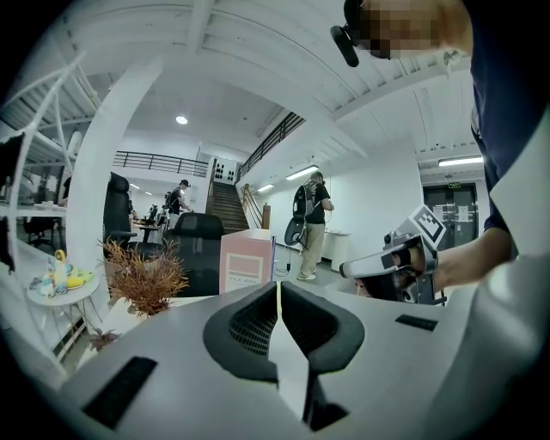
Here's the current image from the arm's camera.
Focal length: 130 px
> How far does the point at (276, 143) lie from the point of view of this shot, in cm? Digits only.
306.6
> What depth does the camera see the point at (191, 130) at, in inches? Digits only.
167.1
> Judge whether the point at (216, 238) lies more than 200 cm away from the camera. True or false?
False.
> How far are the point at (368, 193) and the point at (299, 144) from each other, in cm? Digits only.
177.6
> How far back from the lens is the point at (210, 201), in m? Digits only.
2.493
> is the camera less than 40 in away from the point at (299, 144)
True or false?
False.
